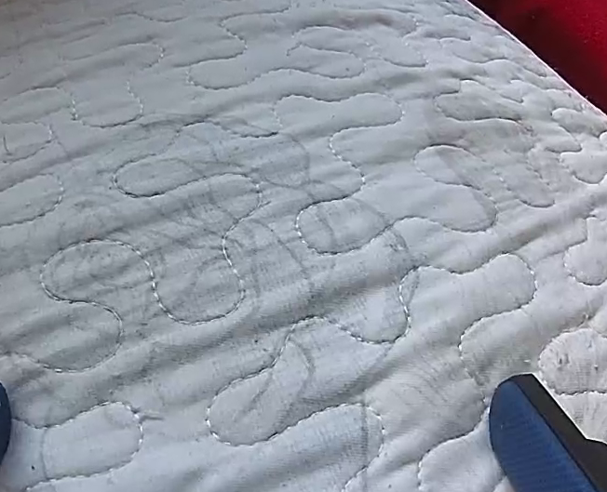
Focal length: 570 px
<question>distance camera the spot at pixel [87, 6]
Answer in centimeters. Leave out the unit.</question>
<answer>18.5</answer>
<question>Estimate the camera's range to the spot at pixel [534, 311]. Answer in centimeters. Leave out the unit.</question>
<answer>12.6</answer>
<question>Pick the nearer of the spot at pixel [381, 130] and the spot at pixel [244, 464].</question>
<answer>spot at pixel [244, 464]</answer>
<question>Does the gap between the lens and the spot at pixel [449, 456] exceed 7 centimeters? Answer yes or no.</question>
<answer>Yes</answer>
